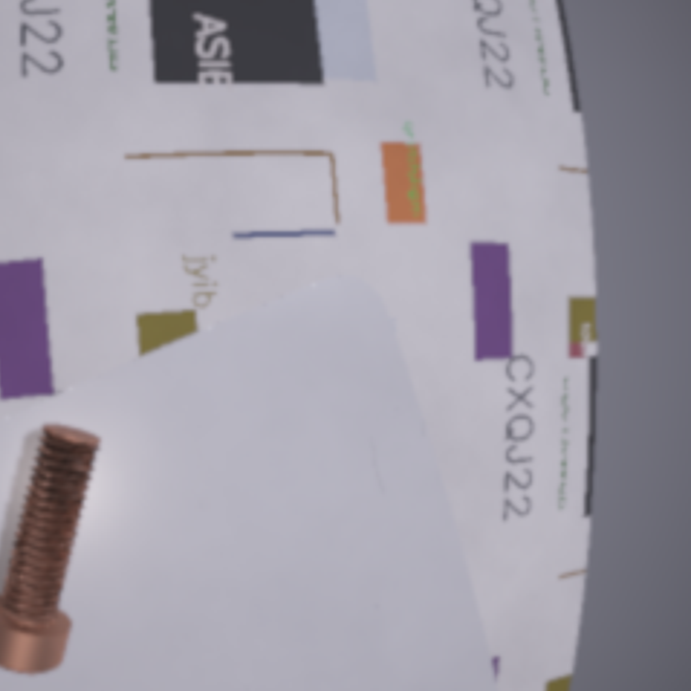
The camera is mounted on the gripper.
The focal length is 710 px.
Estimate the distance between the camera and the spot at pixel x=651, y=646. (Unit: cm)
139.2 cm
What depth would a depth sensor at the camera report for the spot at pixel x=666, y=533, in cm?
137.3 cm
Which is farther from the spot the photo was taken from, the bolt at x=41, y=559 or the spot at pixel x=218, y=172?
the spot at pixel x=218, y=172
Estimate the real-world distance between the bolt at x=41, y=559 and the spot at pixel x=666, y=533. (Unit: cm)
144.9 cm
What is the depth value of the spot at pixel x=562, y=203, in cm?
28.7 cm
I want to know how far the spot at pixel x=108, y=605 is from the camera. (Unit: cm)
22.4 cm
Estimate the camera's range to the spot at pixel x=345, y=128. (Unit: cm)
25.0 cm
